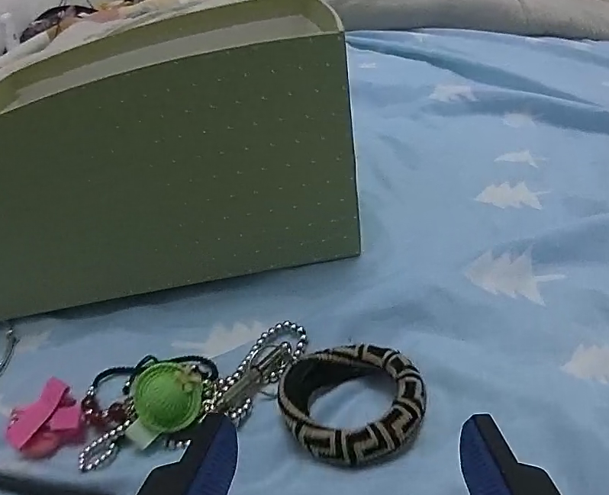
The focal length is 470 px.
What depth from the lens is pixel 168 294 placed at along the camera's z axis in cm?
22.7

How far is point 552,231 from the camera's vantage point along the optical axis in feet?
0.674

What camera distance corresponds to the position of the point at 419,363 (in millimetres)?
163

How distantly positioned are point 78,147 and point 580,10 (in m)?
0.736

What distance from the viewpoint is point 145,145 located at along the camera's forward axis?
181 mm

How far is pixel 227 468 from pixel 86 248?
141 millimetres

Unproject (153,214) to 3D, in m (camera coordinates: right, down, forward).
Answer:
(-0.066, -0.015, 0.199)

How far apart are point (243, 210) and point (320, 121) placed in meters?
0.051

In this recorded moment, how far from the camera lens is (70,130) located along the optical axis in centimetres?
17.3

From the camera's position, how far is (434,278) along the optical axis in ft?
0.639

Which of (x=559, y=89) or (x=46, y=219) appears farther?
(x=559, y=89)

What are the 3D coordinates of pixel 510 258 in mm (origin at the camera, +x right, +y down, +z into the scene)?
(92, 3, 198)

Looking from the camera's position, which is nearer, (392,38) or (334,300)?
(334,300)

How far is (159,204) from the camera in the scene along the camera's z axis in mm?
196

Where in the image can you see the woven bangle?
(352, 405)

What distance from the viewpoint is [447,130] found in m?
0.323

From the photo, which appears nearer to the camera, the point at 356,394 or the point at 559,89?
the point at 356,394

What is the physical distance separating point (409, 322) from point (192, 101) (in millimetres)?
121
